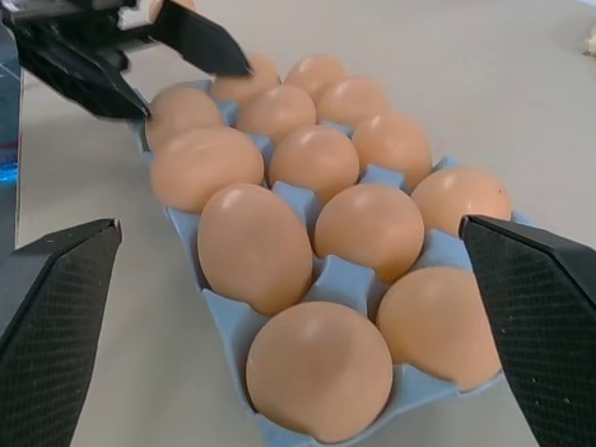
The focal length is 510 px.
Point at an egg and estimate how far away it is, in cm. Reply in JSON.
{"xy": [319, 362], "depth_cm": 14.2}
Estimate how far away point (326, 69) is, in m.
0.32
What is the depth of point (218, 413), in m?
0.17
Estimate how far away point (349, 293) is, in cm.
17.2
